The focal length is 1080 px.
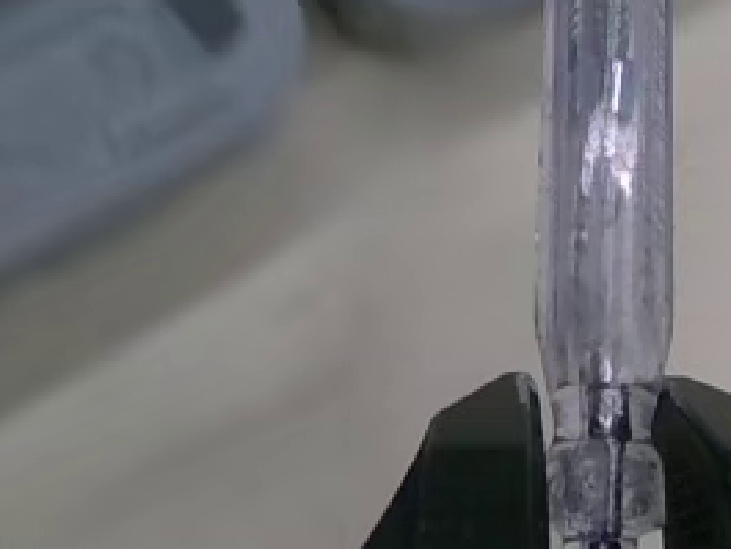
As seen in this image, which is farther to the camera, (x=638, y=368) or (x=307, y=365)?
(x=307, y=365)

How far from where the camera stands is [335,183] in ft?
0.496

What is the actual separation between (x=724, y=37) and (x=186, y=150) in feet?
0.290

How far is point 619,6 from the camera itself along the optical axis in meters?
0.108

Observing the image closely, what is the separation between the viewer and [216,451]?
138 mm

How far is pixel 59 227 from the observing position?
0.420ft

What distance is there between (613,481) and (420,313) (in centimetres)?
5.7

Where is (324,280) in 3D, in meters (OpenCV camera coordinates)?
(-0.005, 0.001, 0.146)

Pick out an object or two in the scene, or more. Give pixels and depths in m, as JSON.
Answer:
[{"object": "screwdriver", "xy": [608, 180], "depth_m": 0.103}]

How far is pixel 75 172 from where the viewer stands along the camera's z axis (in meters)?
0.129

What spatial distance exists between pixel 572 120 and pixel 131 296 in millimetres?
65

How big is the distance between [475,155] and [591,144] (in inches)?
2.00

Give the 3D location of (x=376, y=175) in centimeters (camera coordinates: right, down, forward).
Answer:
(0.2, -1.4, 15.2)

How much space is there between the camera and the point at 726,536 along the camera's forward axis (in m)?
0.069

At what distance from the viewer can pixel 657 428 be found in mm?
95

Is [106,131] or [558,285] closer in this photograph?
[558,285]

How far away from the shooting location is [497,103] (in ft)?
0.520

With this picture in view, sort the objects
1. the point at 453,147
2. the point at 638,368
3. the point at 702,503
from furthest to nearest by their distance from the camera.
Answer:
the point at 453,147
the point at 638,368
the point at 702,503
